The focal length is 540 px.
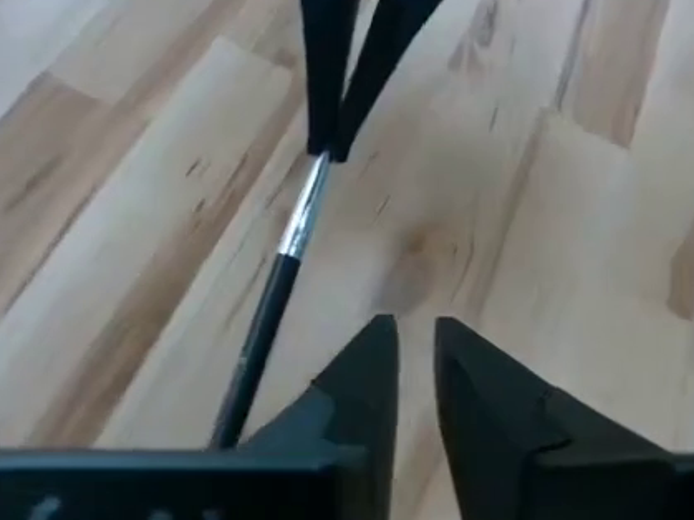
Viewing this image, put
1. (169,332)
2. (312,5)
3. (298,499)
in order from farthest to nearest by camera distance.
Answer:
1. (169,332)
2. (312,5)
3. (298,499)

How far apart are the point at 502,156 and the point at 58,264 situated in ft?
0.553

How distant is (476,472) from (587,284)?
0.150 m

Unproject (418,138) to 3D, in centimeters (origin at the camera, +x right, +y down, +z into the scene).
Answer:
(2.9, -4.9, 21.5)

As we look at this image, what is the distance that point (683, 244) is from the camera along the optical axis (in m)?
0.219

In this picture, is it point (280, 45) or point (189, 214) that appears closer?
point (189, 214)

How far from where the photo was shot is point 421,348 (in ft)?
0.613

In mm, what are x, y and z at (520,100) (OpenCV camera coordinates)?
(76, -70, 230)

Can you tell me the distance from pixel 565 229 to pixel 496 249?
3.3cm

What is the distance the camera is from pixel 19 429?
16.1cm

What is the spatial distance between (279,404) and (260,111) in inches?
4.32

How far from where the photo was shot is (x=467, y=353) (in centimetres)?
8.6

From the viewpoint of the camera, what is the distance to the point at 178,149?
0.197 meters

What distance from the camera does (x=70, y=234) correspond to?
0.595 ft

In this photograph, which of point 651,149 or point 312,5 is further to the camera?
point 651,149

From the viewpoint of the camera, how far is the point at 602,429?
6.2 centimetres

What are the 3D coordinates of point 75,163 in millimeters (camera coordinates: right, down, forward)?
(-94, -34, 190)

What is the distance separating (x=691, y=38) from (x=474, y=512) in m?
0.283

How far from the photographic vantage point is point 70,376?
167 mm

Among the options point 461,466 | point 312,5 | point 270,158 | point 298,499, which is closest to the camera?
point 298,499

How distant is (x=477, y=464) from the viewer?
7.7 cm

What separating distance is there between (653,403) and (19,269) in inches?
8.84

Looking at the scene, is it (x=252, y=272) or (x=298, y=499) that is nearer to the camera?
(x=298, y=499)
